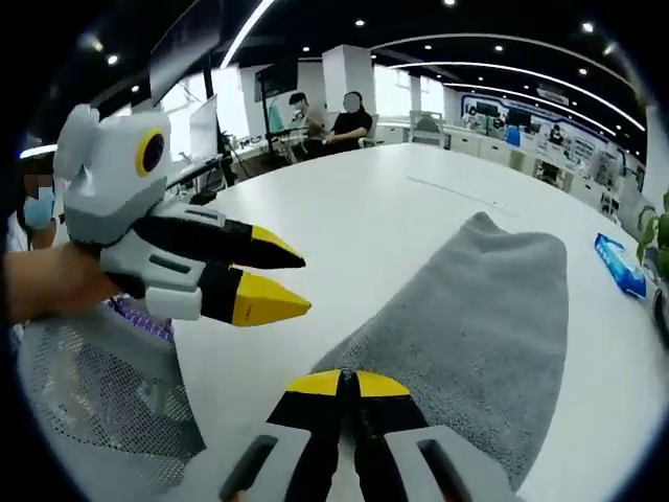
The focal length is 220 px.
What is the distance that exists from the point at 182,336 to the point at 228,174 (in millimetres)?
763

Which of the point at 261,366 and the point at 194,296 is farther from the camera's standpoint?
the point at 261,366

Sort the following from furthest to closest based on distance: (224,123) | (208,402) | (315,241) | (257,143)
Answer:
1. (224,123)
2. (257,143)
3. (315,241)
4. (208,402)

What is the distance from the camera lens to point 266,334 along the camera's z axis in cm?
19.2

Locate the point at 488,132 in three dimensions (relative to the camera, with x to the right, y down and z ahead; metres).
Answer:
(3.407, -3.203, 3.644)

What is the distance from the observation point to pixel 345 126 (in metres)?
1.959

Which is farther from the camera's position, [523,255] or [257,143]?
[257,143]

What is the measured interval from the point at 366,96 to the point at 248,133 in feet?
7.037

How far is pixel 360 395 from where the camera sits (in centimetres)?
8.4

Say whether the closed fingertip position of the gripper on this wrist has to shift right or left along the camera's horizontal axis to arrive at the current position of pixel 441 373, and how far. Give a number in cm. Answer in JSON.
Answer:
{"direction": "right", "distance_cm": 5.6}

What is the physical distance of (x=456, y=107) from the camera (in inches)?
172.97

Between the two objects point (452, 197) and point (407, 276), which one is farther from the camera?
point (452, 197)

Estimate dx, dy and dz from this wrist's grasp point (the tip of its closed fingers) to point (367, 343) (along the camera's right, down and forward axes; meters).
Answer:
(0.006, 0.002, 0.031)

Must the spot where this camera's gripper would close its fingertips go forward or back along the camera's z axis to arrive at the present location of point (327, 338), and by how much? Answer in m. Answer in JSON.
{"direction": "forward", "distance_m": 0.056}

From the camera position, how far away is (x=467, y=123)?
395.2 centimetres

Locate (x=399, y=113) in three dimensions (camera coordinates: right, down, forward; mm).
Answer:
(1365, -3807, 4347)

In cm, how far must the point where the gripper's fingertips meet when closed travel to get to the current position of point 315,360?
5.7

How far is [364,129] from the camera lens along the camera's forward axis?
6.141 feet

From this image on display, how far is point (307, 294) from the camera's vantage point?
22.8 centimetres

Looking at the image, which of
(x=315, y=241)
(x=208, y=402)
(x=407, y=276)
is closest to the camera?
(x=208, y=402)

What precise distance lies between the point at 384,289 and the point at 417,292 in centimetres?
3.7

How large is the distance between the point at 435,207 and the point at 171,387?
0.465 meters

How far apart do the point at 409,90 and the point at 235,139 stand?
4665mm

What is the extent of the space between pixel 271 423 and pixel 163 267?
89mm

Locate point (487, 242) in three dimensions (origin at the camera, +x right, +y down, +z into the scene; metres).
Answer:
(0.186, -0.033, 0.243)

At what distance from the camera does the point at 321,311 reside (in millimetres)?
208

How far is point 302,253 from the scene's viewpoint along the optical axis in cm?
28.8
